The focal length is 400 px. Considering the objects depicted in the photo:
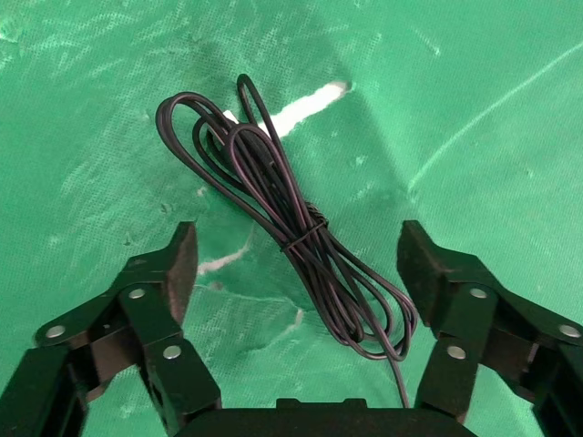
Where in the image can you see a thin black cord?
(297, 237)

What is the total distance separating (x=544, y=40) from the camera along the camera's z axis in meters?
0.160

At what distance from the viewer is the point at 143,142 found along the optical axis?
5.58 inches

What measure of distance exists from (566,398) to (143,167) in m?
0.138

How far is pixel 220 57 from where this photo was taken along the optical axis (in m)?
0.143

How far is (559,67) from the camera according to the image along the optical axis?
0.161 meters

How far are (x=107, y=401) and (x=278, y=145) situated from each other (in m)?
0.114

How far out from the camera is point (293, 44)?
0.147 meters

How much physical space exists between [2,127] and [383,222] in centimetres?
14.2

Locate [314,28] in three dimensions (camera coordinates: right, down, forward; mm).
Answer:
(8, -71, 148)

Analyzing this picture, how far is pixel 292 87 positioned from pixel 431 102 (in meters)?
0.054

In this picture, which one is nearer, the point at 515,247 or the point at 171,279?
the point at 171,279

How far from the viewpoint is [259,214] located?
143mm

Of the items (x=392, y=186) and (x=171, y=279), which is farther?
(x=392, y=186)

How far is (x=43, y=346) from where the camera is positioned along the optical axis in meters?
0.088

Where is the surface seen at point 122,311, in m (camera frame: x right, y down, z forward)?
(-0.045, 0.025, 0.104)

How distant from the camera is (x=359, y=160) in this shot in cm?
15.3
